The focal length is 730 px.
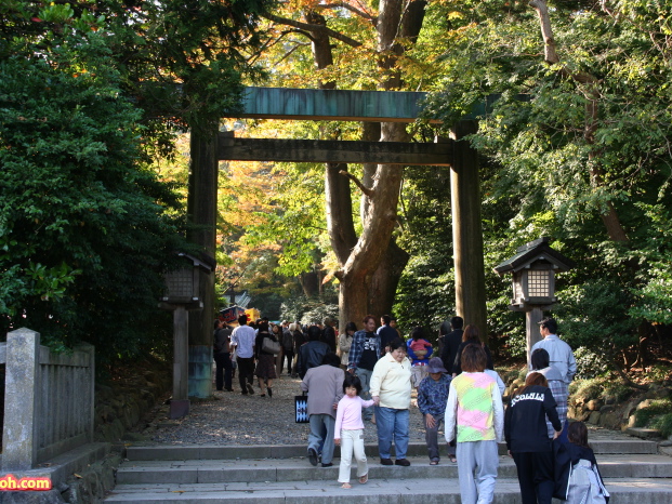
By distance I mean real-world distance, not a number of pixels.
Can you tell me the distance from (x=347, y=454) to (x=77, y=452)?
285 centimetres

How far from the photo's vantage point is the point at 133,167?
832 cm

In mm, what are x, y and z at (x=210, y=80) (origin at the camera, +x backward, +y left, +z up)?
(-9842, 1692, 2312)

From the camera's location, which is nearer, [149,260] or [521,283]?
[149,260]

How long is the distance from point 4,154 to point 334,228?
42.8ft

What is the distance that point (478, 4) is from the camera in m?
15.2

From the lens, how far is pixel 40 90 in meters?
7.13

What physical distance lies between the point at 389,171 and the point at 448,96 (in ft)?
15.4

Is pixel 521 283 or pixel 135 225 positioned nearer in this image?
pixel 135 225

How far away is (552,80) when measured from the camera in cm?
1193

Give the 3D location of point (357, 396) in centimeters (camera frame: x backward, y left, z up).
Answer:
(-838, -25, -166)

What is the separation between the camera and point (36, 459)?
20.8 feet

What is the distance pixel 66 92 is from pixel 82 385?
3.23m

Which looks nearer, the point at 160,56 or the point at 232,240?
the point at 160,56

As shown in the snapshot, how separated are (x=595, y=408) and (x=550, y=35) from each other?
6023 mm

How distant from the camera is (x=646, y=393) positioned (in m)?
11.5

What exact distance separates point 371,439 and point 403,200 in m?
13.2

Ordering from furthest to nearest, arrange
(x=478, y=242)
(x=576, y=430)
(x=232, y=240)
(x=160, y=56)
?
1. (x=232, y=240)
2. (x=478, y=242)
3. (x=160, y=56)
4. (x=576, y=430)

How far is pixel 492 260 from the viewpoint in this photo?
1759cm

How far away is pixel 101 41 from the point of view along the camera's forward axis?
7.18 meters

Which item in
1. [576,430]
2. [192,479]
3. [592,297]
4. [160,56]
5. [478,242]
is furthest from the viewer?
[478,242]

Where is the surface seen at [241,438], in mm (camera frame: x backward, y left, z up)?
(-9980, 1287, -2553)

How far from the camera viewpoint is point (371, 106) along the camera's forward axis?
13878 mm
